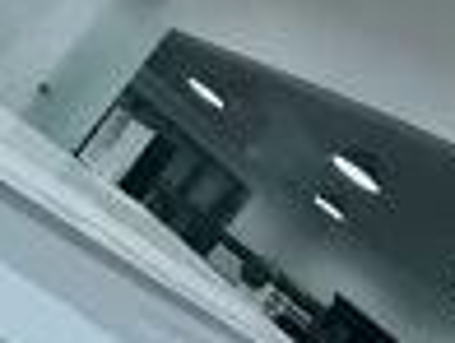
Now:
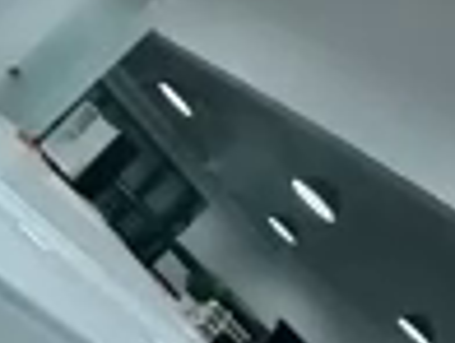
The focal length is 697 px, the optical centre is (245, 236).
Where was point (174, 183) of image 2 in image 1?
[215, 176]
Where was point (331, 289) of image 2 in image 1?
[386, 259]
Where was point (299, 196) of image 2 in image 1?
[342, 172]
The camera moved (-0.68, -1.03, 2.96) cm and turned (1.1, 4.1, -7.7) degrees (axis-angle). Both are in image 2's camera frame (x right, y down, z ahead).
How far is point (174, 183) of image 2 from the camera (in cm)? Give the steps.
In image 1: (215, 176)
Lens distortion: small
With the camera's turn undone = (215, 176) rotated by (-1.1, -4.1, 7.7) degrees = (172, 182)
Shift in x = 172 - 174 = -2 px, too small to triangulate
Depth ≈ 525.2 cm
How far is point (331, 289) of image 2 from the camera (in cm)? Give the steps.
In image 1: (386, 259)
Lens distortion: small
With the camera's turn undone = (386, 259) rotated by (-1.1, -4.1, 7.7) degrees = (330, 287)
Shift in y = 287 - 289 = -2 px, too small to triangulate
Depth ≈ 516.0 cm
